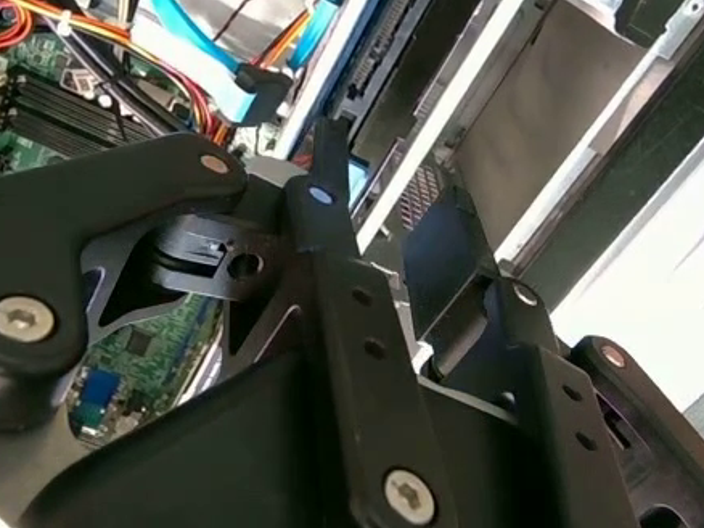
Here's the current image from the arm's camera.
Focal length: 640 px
- How much further from the camera does the spot at pixel [49, 160] appear to be than the spot at pixel [484, 503]?
Options: 137 mm | 67 mm | 33 mm | 280 mm
- 280 mm
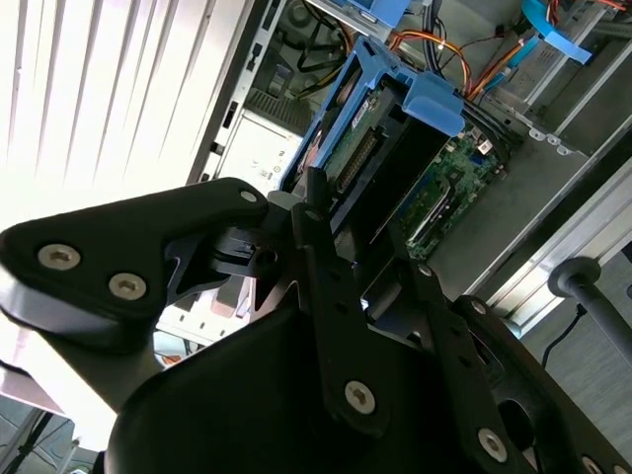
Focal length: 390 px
- How much further from the camera does the spot at pixel [454, 38] appear to be than the spot at pixel [332, 139]?
Options: 304 mm | 475 mm
- 304 mm
